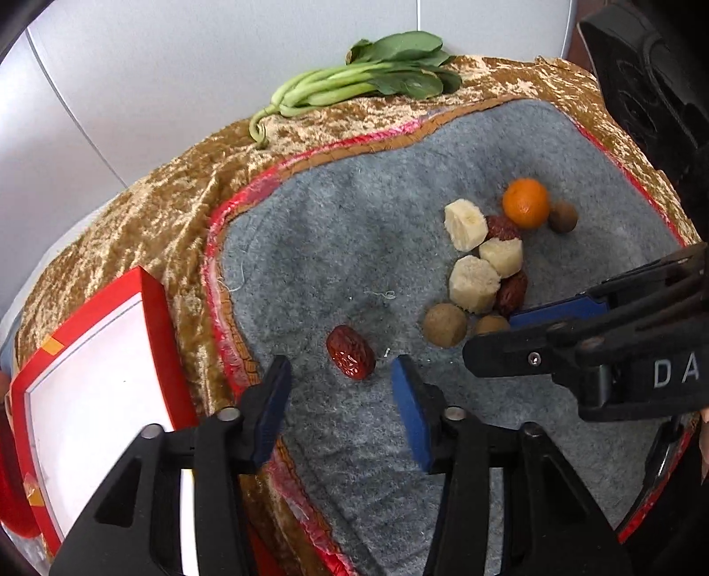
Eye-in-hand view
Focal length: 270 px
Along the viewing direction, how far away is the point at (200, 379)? ~5.2 inches
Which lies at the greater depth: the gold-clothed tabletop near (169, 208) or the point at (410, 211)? the gold-clothed tabletop near (169, 208)
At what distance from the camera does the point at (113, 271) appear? ~6.6 inches
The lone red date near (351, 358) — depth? ~4.8 inches
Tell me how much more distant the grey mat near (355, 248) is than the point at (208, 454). ~3.8 inches
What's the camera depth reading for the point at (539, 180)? ~6.4 inches
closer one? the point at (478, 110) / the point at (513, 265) the point at (513, 265)
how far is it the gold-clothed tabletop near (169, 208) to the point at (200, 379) ~5.8 inches
